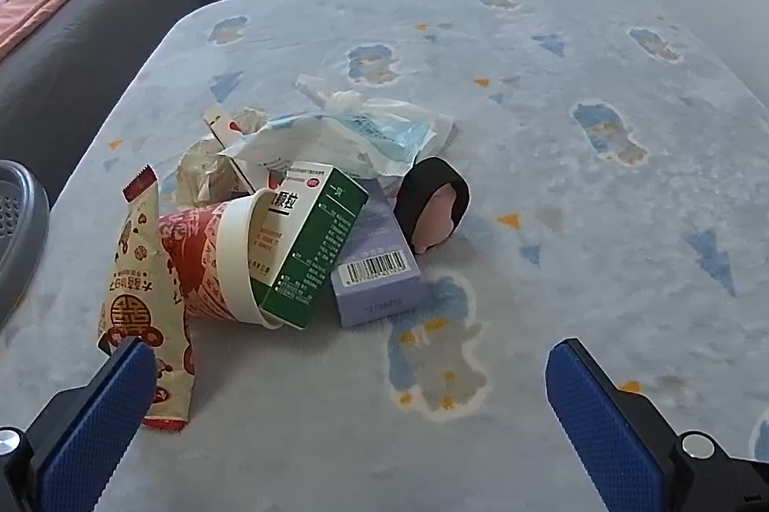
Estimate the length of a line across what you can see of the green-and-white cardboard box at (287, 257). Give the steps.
Real span ≈ 7.7 cm
Endpoints: (262, 310), (331, 166)
Span in pixels = √((331 − 262)² + (310 − 166)²) = 160 px
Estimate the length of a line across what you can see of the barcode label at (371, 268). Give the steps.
Real span ≈ 3.3 cm
Endpoints: (341, 276), (403, 260)
Span in pixels = √((403 − 341)² + (276 − 260)²) = 64 px
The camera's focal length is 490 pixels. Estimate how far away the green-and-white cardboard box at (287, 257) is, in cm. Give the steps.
Depth = focal length × real span ÷ span in pixels = 490 × 7.7 ÷ 160 = 23.6 cm
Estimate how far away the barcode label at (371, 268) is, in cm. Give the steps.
Depth = focal length × real span ÷ span in pixels = 490 × 3.3 ÷ 64 = 25.3 cm
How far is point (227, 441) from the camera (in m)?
0.212
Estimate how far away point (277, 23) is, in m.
0.559
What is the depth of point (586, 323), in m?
0.241
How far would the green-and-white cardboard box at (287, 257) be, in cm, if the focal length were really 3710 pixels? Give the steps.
Depth = focal length × real span ÷ span in pixels = 3710 × 7.7 ÷ 160 = 178.5 cm
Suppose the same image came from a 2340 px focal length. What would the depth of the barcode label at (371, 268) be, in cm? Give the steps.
Depth = focal length × real span ÷ span in pixels = 2340 × 3.3 ÷ 64 = 120.7 cm
